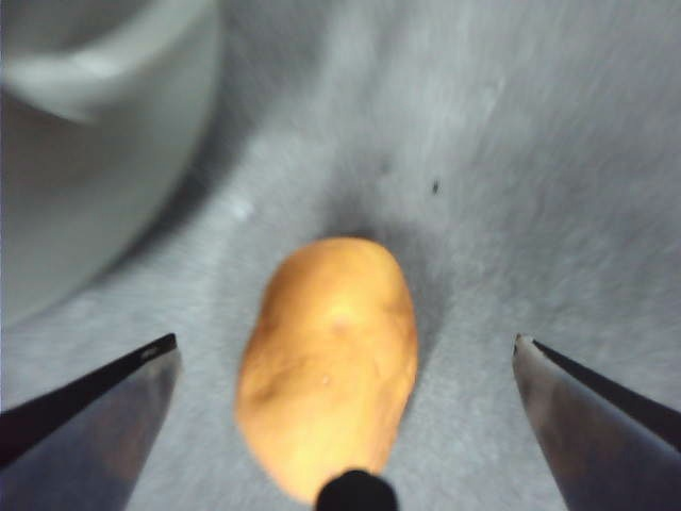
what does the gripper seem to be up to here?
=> it looks like it's lining up to pick something up off the grey surface.
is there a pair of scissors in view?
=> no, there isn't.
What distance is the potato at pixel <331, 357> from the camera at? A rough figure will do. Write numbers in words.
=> Fourteen centimetres.
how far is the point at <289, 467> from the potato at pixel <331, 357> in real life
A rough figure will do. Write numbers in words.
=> Three centimetres.
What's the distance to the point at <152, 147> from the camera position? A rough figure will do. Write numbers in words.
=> Seventeen centimetres.
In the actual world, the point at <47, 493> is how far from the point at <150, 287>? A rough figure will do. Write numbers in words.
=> Fourteen centimetres.
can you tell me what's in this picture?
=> a lumpy, oval orange-brown object that looks like a potato sits on a grey surface between two gripper fingers, with part of a rounded grey object at the top left.
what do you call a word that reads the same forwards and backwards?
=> it's called a palindrome.
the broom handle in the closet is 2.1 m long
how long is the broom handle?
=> the broom handle is 2.1 m long.
